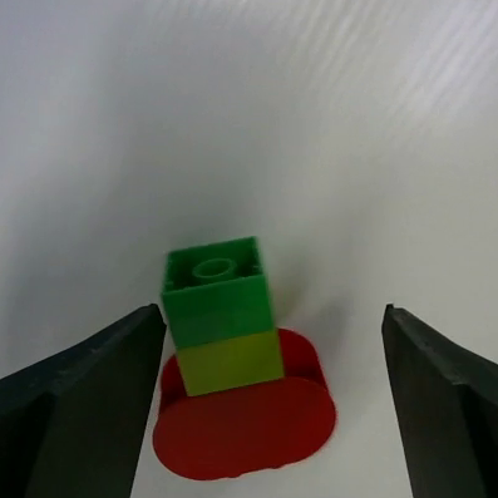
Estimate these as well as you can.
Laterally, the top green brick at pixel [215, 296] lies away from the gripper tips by 1.6 centimetres to the left.
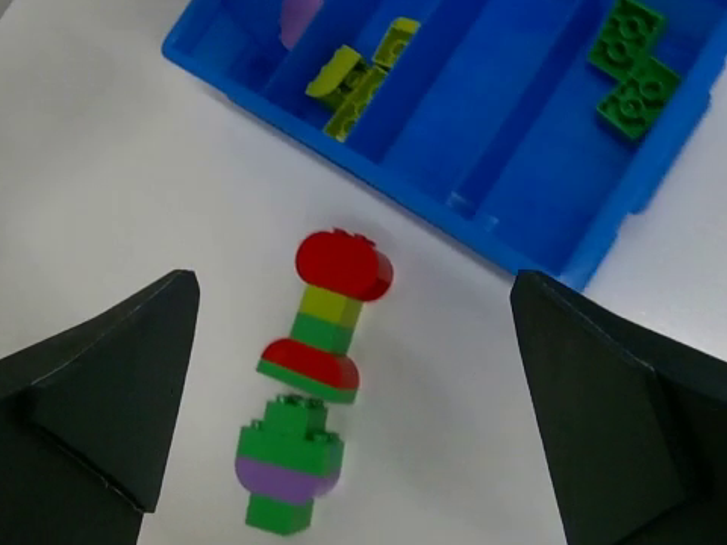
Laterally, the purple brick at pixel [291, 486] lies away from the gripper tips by 4.3 centimetres to the left.
